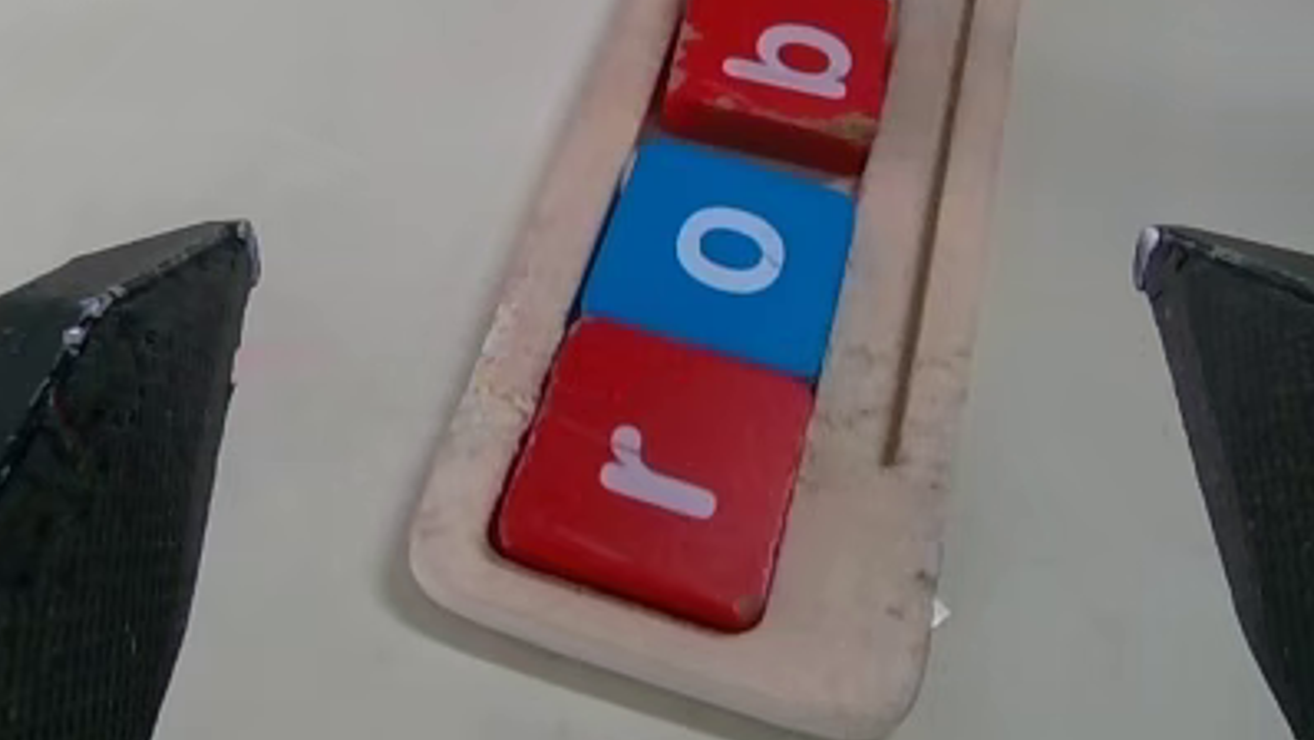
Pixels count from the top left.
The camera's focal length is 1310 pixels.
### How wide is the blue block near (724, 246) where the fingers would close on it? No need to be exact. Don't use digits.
Three centimetres.

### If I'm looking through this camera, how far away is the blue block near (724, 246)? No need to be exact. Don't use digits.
Sixteen centimetres.

